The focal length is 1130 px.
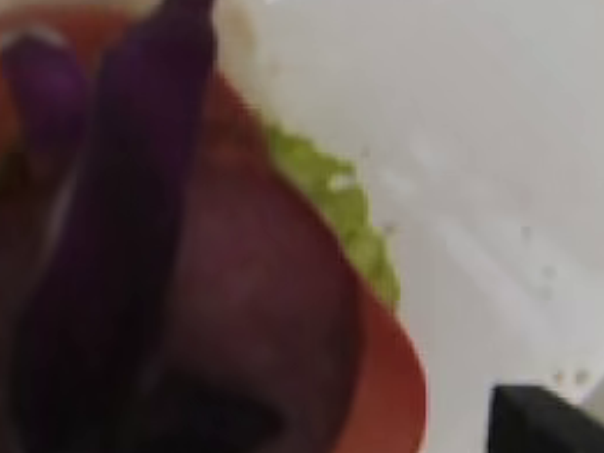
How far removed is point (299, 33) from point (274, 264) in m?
0.045

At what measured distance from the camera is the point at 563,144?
18.7 centimetres

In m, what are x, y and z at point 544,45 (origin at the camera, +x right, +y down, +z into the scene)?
(0.036, -0.027, 0.178)

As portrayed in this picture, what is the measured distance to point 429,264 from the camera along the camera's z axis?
0.621ft

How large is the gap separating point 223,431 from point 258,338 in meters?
0.012

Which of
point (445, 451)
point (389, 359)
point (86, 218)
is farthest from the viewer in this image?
point (445, 451)

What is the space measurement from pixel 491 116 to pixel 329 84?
0.091 ft

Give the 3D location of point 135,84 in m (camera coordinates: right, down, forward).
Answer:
(-0.016, -0.014, 0.111)

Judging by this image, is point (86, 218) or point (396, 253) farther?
point (396, 253)

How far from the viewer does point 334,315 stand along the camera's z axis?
14.0cm

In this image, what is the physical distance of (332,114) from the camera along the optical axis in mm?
172

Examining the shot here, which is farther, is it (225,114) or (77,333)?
(225,114)

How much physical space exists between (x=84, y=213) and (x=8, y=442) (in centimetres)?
3.6

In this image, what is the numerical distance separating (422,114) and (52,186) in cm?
7.3

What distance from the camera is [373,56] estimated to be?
170 millimetres

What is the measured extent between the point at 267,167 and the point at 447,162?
0.056 m

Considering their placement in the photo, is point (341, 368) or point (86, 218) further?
point (341, 368)

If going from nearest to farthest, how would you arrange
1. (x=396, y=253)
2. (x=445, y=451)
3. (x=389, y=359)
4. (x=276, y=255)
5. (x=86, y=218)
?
1. (x=86, y=218)
2. (x=276, y=255)
3. (x=389, y=359)
4. (x=396, y=253)
5. (x=445, y=451)

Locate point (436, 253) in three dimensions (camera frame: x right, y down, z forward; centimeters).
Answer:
(2.1, 0.4, 18.9)

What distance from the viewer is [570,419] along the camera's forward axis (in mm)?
112

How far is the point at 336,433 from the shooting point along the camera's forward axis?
148 mm

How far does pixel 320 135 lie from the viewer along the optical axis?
173 mm

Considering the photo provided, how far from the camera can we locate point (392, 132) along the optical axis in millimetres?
176
